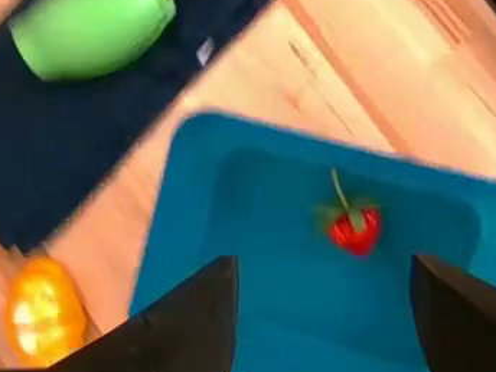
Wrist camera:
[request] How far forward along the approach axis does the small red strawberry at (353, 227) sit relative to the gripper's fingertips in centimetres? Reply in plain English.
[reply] 13.9 cm from the fingertips.
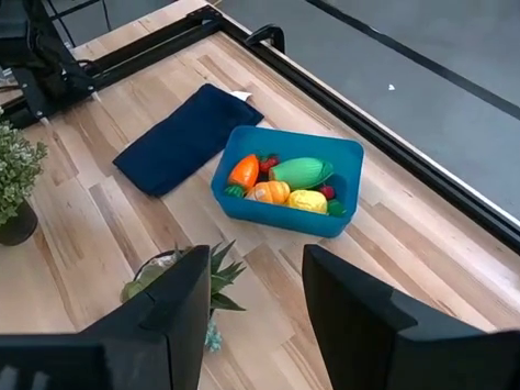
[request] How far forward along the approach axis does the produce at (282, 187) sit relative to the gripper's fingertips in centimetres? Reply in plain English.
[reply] 35.6 cm from the fingertips.
